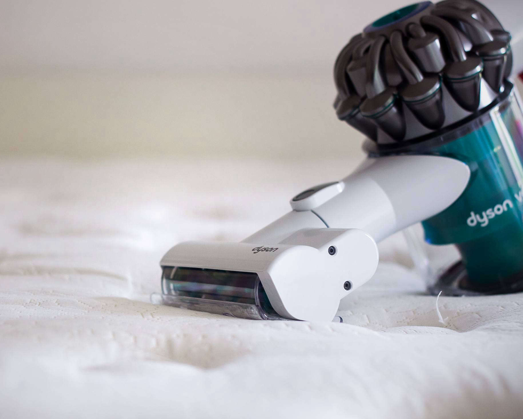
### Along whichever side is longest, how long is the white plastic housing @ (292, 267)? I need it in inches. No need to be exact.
7 in

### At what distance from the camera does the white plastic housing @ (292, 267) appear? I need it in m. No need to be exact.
0.54 m

